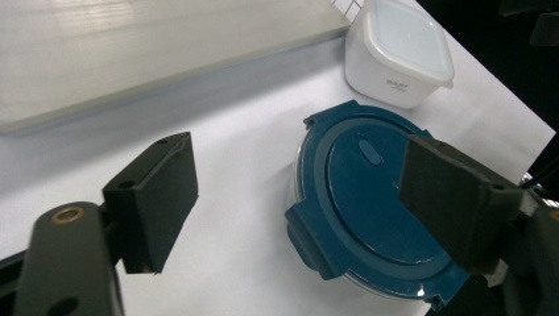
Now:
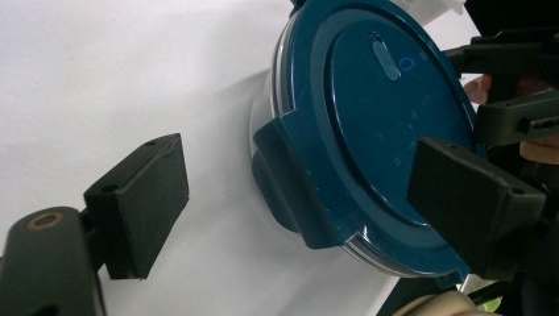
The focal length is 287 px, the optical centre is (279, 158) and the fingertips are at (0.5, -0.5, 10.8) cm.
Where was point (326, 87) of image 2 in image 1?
[326, 180]
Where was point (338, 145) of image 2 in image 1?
[337, 217]
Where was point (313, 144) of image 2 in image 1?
[317, 217]
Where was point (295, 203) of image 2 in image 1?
[311, 253]
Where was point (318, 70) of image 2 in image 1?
[320, 170]
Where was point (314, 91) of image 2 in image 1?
[316, 186]
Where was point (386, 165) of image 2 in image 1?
[371, 226]
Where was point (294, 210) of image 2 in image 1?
[312, 256]
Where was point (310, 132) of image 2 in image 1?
[314, 212]
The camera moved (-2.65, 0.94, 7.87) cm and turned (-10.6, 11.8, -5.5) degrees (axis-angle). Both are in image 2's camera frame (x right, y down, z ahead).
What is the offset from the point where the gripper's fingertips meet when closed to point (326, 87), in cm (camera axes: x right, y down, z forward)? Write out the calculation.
Same point in image 1: (326, 180)
Lens distortion: small
Without the rotation = (326, 180) rotated by (10.6, -11.8, 5.5) degrees = (267, 128)
Parallax in x = 267 - 326 = -59 px
Pixels from centre = 267 - 279 = -12 px
Depth = (focal length * move right - pixels from centre * move ahead) / parallax = (287 * (-2.65) - (-12) * 7.87) / (-59) = (-760.55 - (-94.44)) / (-59) = -666.11 / (-59) = 11.3 cm
Right of the camera = (x - centre x) * depth / focal length = (326 - 279) * 11.3 / 287 = 1.9 cm
Down from the camera = (y - centre y) * depth / focal length = (87 - 158) * 11.3 / 287 = -2.8 cm
From the fingertips = (right, down, depth) - fingertips = (1.9, -2.8, 11.3) - (0.5, -0.5, 10.8) = (1.4, -2.3, 0.5) cm
Between the fingers? no
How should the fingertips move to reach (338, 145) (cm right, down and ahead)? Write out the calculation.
Same point in image 1: (337, 217)
Lens distortion: small
Without the rotation = (337, 217) rotated by (10.6, -11.8, 5.5) degrees = (273, 165)
Parallax in x = 273 - 338 = -65 px
Pixels from centre = 273 - 279 = -6 px
Depth = (focal length * move right - pixels from centre * move ahead) / parallax = (287 * (-2.65) - (-6) * 7.87) / (-65) = (-760.55 - (-47.22)) / (-65) = -713.33 / (-65) = 11.0 cm
Right of the camera = (x - centre x) * depth / focal length = (338 - 279) * 11.0 / 287 = 2.3 cm
Down from the camera = (y - centre y) * depth / focal length = (145 - 158) * 11.0 / 287 = -0.5 cm
From the fingertips = (right, down, depth) - fingertips = (2.3, -0.5, 11.0) - (0.5, -0.5, 10.8) = (1.8, 0.0, 0.2) cm
Between the fingers? yes
